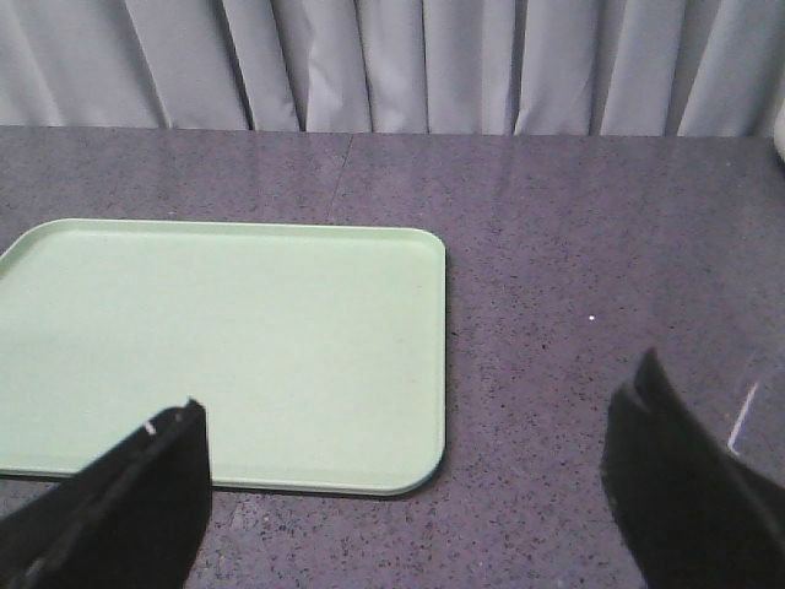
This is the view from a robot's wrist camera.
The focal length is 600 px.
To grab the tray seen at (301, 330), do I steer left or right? left
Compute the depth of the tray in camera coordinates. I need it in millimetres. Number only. 446
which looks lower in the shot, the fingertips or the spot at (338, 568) the spot at (338, 568)
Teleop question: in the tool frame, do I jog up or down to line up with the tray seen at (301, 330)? down
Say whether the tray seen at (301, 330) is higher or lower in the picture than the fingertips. higher
